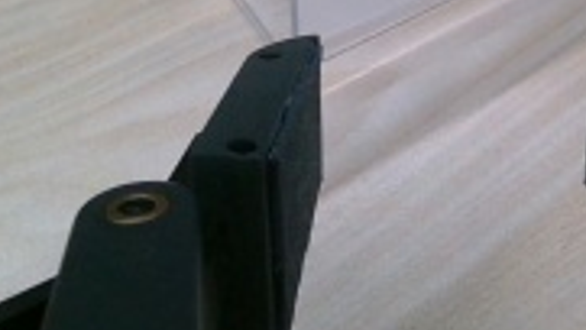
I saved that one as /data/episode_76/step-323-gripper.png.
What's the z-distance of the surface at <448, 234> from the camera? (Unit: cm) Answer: ~15.5 centimetres.
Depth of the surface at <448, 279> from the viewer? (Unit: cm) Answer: ~15.1 centimetres.
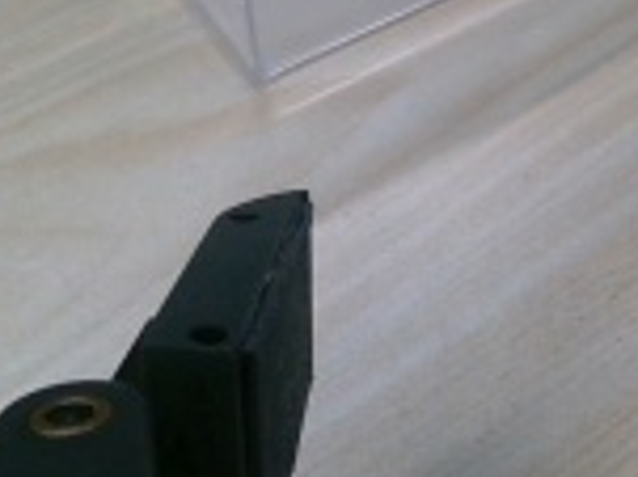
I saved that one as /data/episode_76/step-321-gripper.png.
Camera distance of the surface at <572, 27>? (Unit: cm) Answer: ~18.3 centimetres.
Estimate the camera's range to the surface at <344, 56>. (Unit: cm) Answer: ~18.2 centimetres.
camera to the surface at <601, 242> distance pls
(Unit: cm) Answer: ~15.5 centimetres.
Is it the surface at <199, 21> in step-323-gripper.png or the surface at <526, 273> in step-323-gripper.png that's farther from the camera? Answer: The surface at <199, 21> in step-323-gripper.png.
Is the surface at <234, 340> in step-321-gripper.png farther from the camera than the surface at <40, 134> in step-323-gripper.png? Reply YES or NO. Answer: NO.
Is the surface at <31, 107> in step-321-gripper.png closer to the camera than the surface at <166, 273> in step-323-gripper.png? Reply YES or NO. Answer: NO.
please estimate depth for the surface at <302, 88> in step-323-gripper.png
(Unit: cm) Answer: ~9.7 centimetres.
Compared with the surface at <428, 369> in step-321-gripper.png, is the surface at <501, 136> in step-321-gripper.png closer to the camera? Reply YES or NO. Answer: NO.
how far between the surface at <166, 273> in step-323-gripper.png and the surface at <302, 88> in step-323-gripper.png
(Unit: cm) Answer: ~3.7 centimetres.
